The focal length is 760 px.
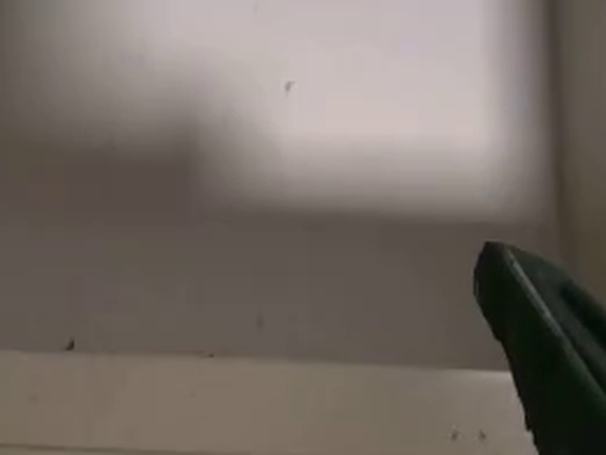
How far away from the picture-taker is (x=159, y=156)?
321 millimetres

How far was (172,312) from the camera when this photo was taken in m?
0.30

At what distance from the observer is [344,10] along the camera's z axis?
0.36m

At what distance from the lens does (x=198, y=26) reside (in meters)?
0.34

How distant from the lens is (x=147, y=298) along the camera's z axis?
0.30 metres

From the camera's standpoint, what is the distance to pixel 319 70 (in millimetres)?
349

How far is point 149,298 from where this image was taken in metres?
0.30
